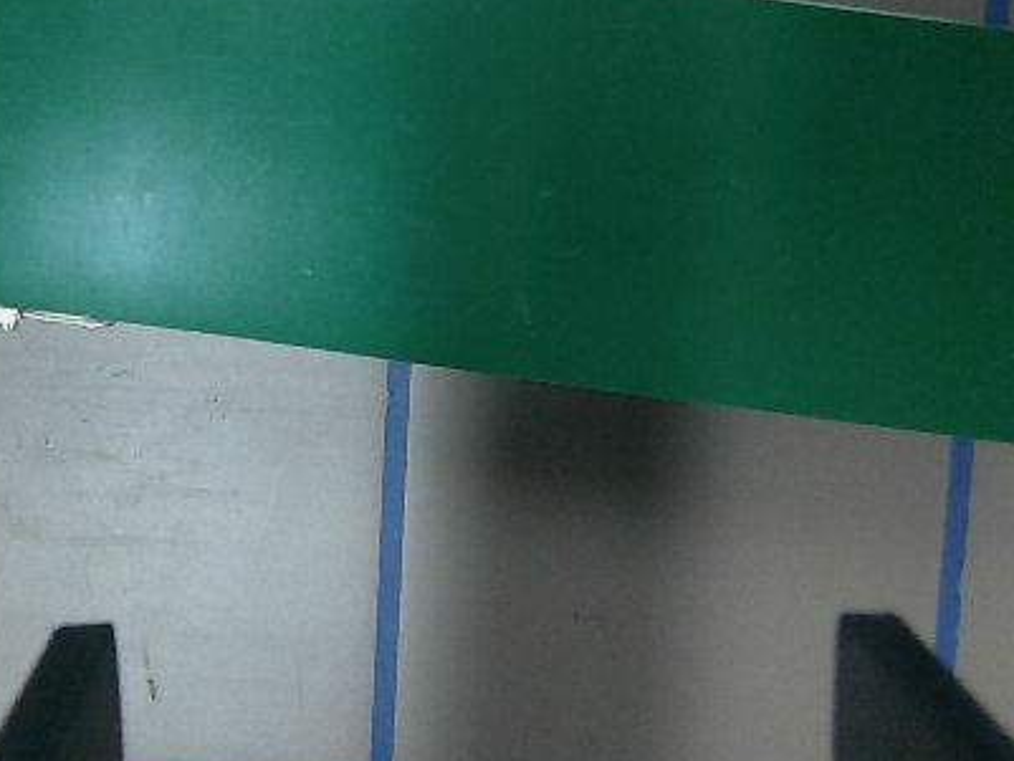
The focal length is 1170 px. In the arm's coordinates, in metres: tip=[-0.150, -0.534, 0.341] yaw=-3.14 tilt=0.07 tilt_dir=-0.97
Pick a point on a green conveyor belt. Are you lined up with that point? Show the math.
Green conveyor belt: at (428, 158)
Going straight down, the gripper lands at: (437, 341)
Gap right in the picture ~ -0.003 m
Gap up in the picture ~ 0.068 m
Picture right, in the arm's axes = (cos(yaw), sin(yaw)) = (cos(-3.14), sin(-3.14)) = (-1.000, -0.002)
Picture up, in the arm's axes = (-sin(yaw), cos(yaw)) = (0.002, -1.000)
Move = gap right * picture right + gap up * picture up = -0.003 * (-1.000, -0.002) + 0.068 * (0.002, -1.000) = (0.003, -0.068) m
Goal = tip + move = (-0.150, -0.534) + (0.003, -0.068) = (-0.147, -0.602) m
Length of the move = sqrt(0.003**2 + (-0.068)**2) = 0.068 m
Lined up (within 0.02 m)? 0.068 >= 0.02, so no
